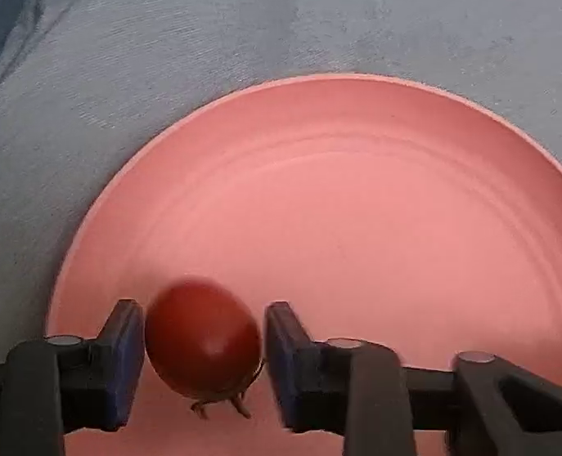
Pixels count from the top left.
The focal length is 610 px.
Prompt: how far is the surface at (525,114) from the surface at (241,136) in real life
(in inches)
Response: 5.2

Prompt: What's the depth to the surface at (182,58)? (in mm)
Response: 235

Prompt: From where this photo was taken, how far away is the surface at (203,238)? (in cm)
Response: 20.7

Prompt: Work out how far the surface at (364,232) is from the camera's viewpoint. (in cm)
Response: 21.8

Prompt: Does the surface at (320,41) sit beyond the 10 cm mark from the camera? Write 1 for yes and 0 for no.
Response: 1

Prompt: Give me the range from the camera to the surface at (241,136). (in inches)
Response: 8.5

